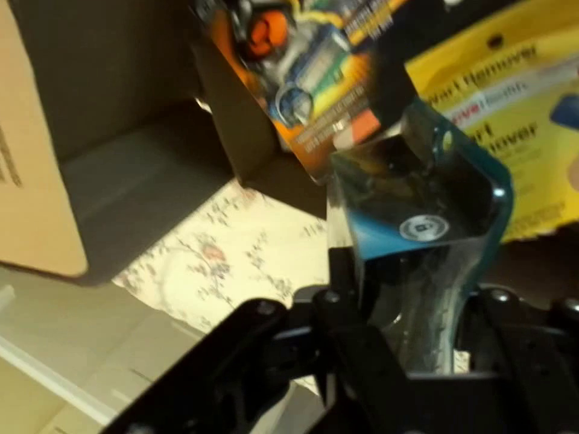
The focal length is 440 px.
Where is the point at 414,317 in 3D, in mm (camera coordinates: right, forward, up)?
(37, 129, -30)

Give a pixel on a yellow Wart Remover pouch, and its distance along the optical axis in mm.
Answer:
(555,135), 195 mm

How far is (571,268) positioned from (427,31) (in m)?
0.182

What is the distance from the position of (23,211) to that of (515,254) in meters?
0.286

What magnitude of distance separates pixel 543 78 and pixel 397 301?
125 mm

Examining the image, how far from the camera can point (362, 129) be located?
9.73 inches

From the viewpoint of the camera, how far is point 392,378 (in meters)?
0.085

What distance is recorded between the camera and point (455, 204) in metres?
0.132

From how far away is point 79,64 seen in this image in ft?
0.860

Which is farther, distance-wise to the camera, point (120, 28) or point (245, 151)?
point (245, 151)

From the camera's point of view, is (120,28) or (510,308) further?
(120,28)

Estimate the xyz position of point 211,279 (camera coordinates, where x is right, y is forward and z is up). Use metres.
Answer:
(-0.097, 0.560, -0.078)

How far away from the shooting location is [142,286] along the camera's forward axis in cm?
64.4

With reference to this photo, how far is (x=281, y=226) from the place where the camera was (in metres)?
0.451

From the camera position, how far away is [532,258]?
288 mm

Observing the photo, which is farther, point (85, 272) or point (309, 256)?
point (309, 256)

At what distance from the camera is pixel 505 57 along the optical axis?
183 millimetres

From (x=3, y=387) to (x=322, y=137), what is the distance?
1791mm
